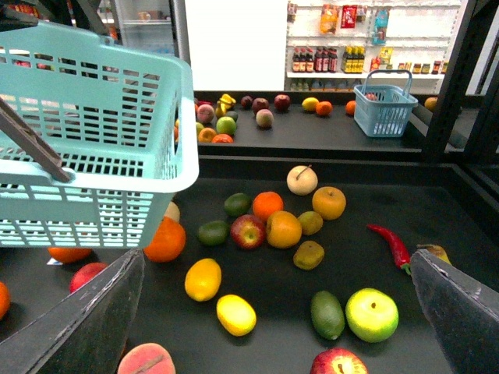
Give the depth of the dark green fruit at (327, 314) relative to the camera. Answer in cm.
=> 52.4 cm
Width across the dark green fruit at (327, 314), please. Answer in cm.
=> 5.7 cm
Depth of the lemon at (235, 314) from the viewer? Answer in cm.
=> 53.0 cm
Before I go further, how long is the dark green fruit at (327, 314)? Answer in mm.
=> 80 mm
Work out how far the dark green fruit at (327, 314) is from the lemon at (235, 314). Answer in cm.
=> 15.6 cm
